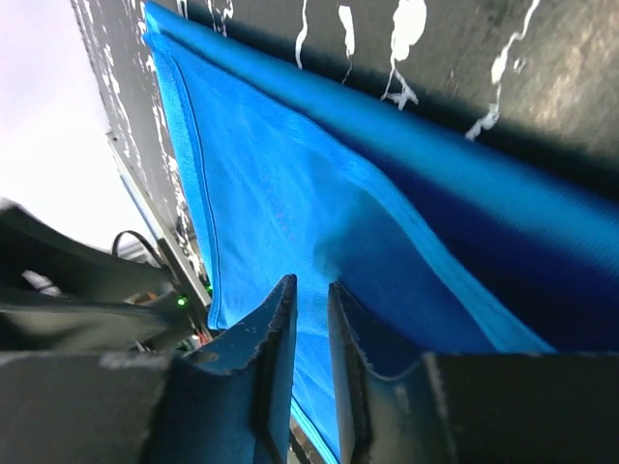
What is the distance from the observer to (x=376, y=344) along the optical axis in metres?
0.084

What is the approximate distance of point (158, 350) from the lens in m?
0.438

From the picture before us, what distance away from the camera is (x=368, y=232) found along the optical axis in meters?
0.114

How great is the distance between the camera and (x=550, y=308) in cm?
7.5

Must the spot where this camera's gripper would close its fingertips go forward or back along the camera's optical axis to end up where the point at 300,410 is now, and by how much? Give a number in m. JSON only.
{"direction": "forward", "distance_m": 0.108}

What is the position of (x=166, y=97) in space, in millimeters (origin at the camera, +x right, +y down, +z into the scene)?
(-77, -73, 197)

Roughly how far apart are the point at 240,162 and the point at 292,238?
4.4 cm

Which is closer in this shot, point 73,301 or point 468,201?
point 468,201

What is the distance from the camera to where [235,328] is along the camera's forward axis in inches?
3.70

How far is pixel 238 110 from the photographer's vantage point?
0.499 feet

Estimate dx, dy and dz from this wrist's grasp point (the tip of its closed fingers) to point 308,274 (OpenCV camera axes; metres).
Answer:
(0.000, -0.003, 0.010)

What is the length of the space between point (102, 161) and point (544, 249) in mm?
675

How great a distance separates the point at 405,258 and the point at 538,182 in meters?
0.043

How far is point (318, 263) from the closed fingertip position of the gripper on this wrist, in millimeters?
10

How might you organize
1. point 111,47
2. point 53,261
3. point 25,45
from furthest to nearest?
point 25,45, point 111,47, point 53,261

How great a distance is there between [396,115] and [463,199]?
26 mm

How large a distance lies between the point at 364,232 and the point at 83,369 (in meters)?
0.091

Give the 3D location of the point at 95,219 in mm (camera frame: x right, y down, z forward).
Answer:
(-401, -30, 691)

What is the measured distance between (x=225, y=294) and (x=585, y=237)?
0.241 meters

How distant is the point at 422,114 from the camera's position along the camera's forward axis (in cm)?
8.6

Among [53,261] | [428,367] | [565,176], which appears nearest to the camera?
[428,367]

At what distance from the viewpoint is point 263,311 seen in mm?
107

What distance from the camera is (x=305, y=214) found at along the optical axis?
14.1 cm

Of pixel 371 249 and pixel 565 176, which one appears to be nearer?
pixel 565 176

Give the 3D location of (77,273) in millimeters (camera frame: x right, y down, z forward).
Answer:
(-162, 25, 258)

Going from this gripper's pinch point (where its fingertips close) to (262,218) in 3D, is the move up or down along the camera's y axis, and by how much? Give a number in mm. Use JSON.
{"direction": "up", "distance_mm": 27}

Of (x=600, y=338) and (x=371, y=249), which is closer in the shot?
(x=600, y=338)
